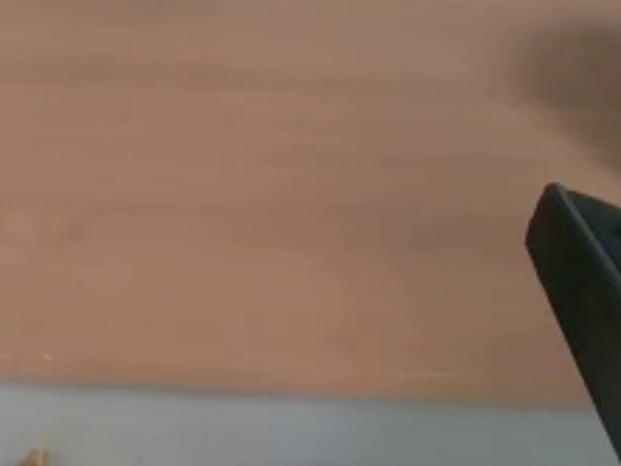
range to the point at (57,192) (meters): 0.495
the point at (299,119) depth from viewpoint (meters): 0.583
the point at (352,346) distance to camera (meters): 0.432
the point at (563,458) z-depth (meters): 0.481
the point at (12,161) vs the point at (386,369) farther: point at (12,161)
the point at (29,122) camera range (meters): 0.546
